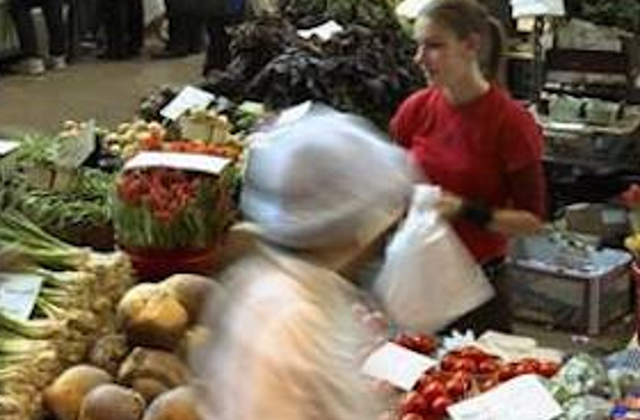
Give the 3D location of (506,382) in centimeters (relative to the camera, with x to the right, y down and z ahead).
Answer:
(45, 42, 376)

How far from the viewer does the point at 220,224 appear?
449cm

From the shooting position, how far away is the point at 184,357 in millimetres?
3934

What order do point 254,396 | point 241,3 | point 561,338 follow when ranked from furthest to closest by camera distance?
point 241,3 → point 561,338 → point 254,396

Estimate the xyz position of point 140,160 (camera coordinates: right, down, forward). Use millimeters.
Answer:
(-527, -145, 4531)

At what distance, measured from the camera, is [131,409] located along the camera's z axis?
3631 mm

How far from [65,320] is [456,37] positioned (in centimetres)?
133

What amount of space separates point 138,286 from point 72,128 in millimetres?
1260

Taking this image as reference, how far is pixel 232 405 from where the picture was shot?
2.20 metres

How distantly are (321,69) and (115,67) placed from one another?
5150 mm

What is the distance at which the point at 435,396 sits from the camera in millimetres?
3736

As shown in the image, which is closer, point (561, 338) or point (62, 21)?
point (561, 338)

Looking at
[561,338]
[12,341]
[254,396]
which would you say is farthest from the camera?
[561,338]

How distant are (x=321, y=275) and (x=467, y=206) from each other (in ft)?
6.87

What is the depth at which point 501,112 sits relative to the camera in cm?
437

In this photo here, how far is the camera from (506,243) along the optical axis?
15.3 ft

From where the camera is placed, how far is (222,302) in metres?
2.34

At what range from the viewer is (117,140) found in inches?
217

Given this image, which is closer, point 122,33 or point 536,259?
point 536,259

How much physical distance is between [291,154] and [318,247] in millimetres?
154

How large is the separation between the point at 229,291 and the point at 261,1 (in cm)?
883

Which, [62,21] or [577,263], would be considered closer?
[577,263]

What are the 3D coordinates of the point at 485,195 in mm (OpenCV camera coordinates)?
(477, -43, 4441)
